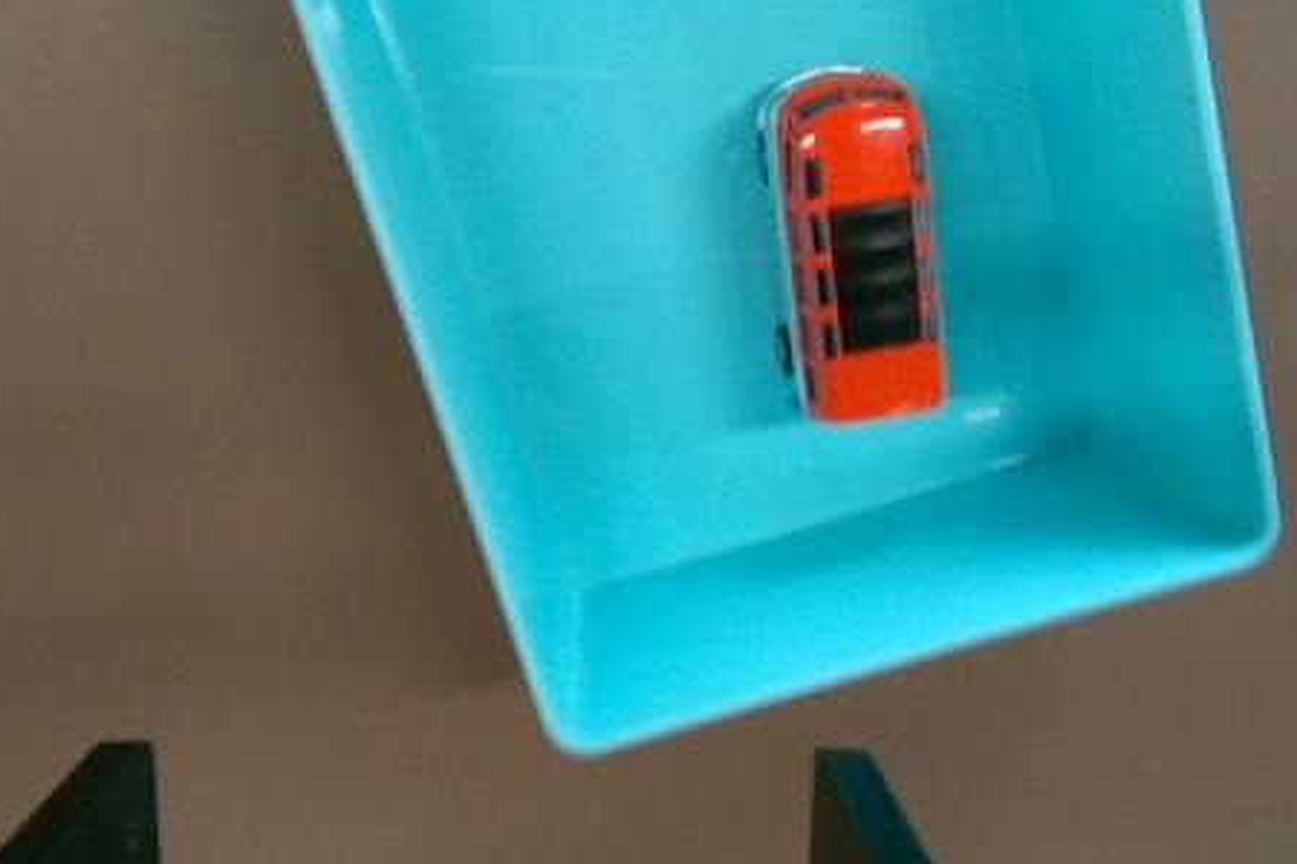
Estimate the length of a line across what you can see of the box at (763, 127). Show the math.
Actual size ≈ 24.0 cm
Edges: (377, 238), (1196, 3)
Apparent size = √((1196 - 377)² + (238 - 3)²) = 852 px
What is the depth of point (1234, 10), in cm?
40.5
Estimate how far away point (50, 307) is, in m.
0.423
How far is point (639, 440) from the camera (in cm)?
44.2
